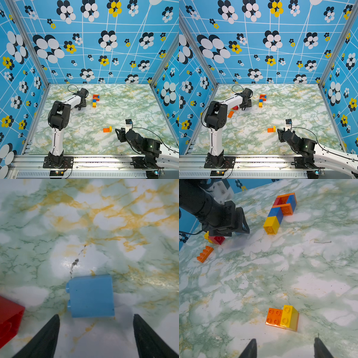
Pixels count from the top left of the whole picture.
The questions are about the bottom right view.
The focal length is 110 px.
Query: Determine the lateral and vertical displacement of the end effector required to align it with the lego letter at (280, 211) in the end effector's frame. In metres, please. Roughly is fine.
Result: 0.01 meters left, 0.11 meters up.
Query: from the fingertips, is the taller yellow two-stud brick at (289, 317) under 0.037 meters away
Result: No.
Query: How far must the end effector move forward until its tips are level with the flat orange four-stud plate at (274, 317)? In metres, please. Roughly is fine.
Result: 0.10 meters.
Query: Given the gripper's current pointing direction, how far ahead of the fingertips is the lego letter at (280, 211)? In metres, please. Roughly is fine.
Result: 0.35 meters.
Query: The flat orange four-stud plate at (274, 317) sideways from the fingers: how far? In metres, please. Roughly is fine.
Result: 0.02 meters left.
